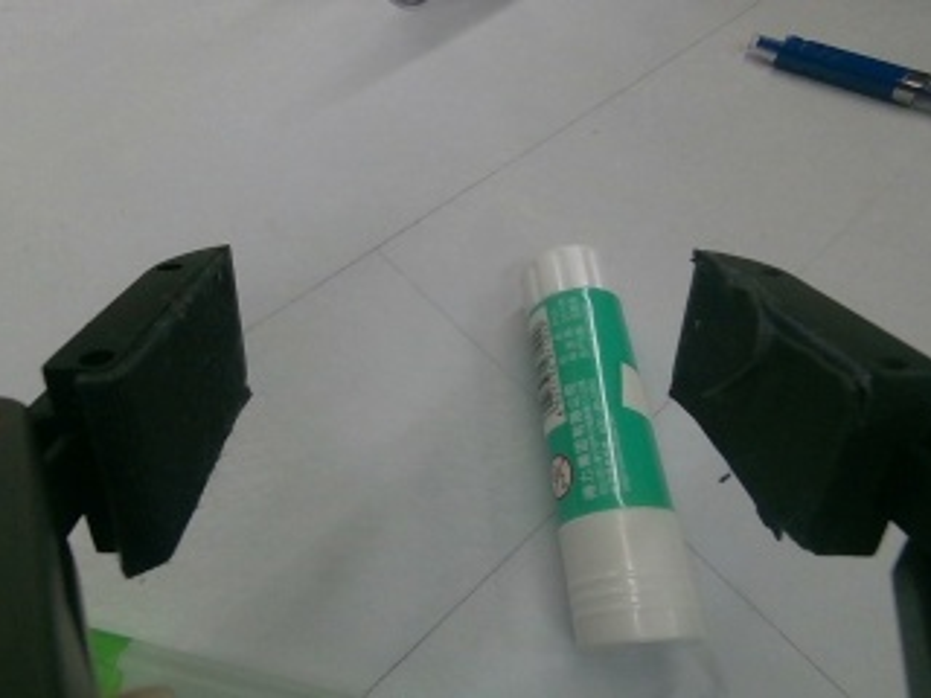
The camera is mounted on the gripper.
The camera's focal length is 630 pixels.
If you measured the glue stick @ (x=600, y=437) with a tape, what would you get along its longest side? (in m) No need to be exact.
around 0.09 meters
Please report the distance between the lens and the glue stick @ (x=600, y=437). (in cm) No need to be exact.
I'd estimate 14 centimeters.
